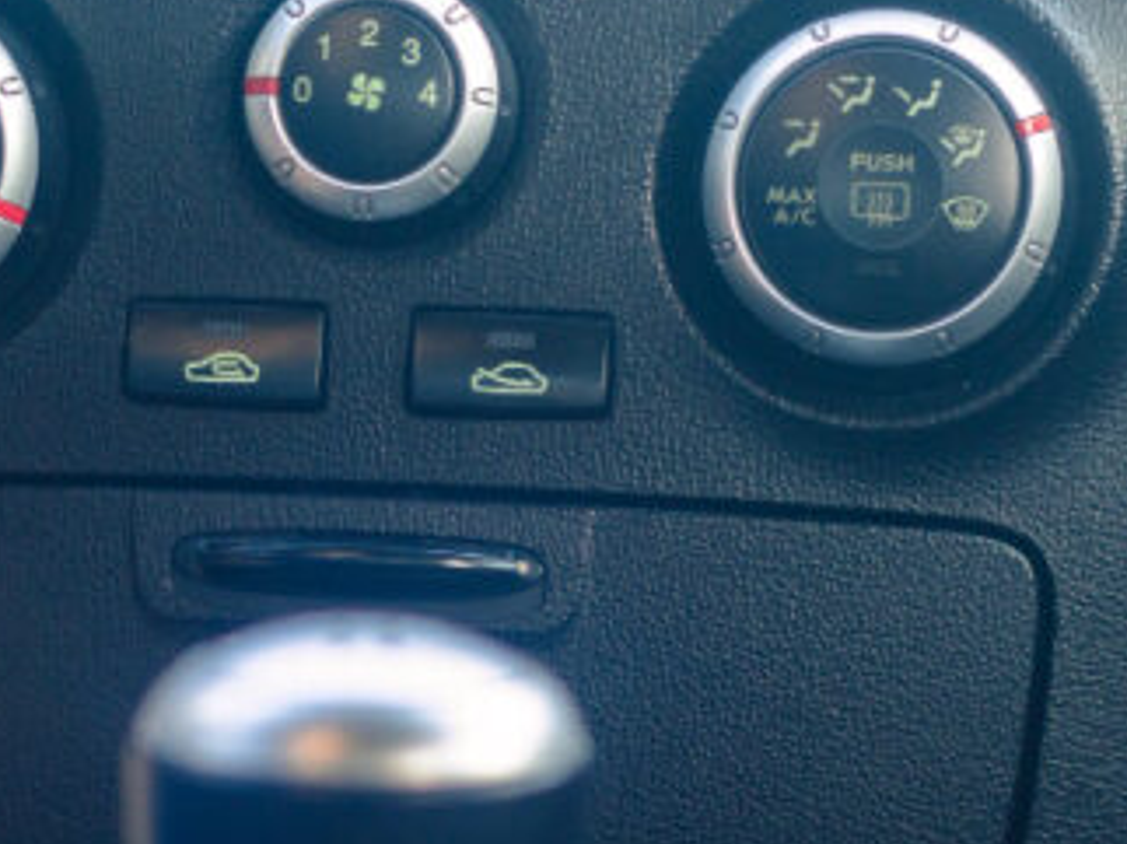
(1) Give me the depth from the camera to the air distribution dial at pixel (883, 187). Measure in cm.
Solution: 50.4 cm.
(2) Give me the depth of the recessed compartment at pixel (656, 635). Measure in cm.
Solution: 51.7 cm.
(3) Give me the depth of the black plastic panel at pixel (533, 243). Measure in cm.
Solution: 51.4 cm.
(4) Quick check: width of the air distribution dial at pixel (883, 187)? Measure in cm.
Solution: 4.7 cm.
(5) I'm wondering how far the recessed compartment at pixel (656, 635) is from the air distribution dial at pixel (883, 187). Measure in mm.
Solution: 68 mm.
